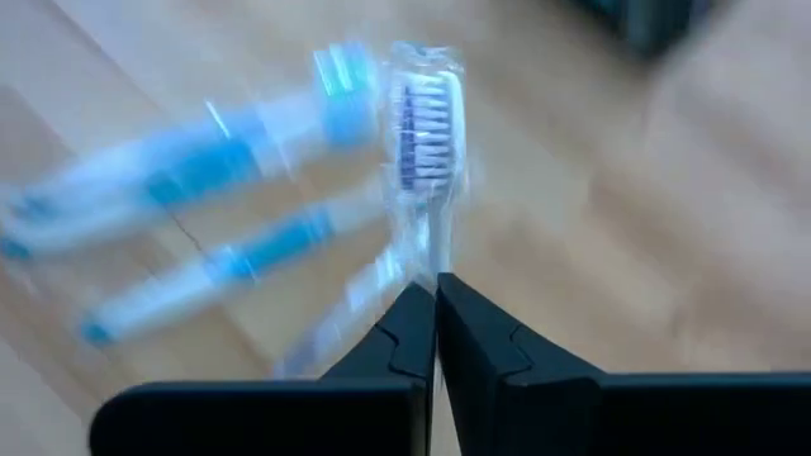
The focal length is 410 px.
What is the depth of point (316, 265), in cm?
20.0
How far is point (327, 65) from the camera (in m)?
0.226
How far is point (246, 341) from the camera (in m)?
0.190
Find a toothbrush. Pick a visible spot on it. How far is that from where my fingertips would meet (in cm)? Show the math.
Where the fingertips would meet: pixel (444, 294), depth ≈ 10.9 cm
Toothbrush: pixel (175, 295), depth ≈ 19.0 cm
Ahead = object depth - fingertip depth = 19.0 - 10.9 = 8.1 cm
Right of the fingertips ≈ -11.7 cm
Down from the fingertips ≈ 1.5 cm
Distance = √(ahead² + right² + down²) = √(8.1² + (-11.7)² + 1.5²) = 14.3 cm
